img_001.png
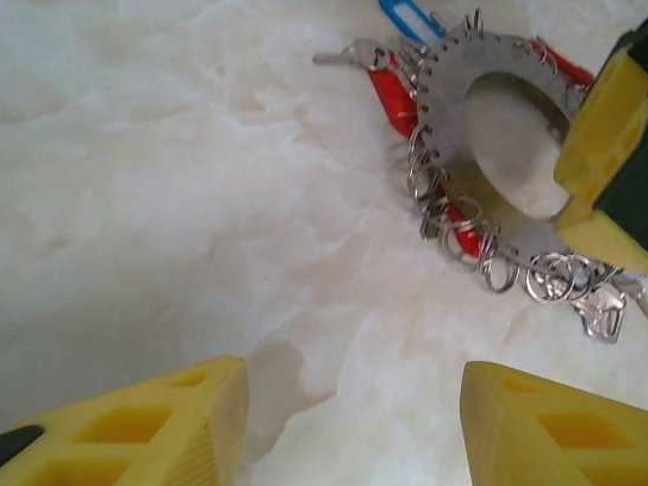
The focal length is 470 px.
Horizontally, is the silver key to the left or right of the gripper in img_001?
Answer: Right.
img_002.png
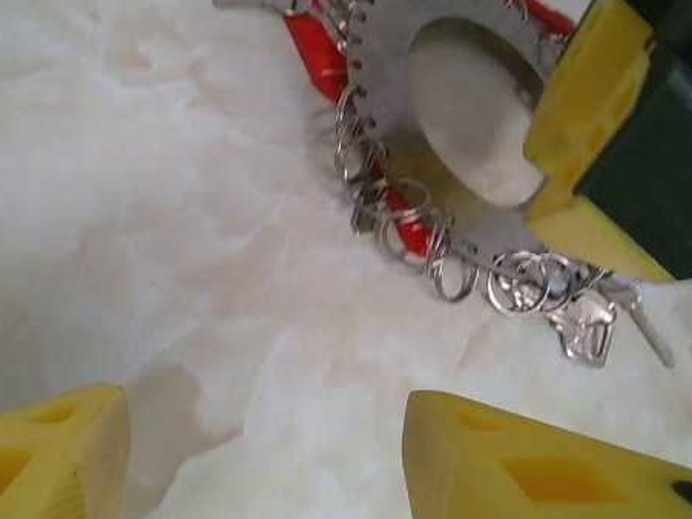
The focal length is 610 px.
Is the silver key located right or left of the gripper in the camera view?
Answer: Right.
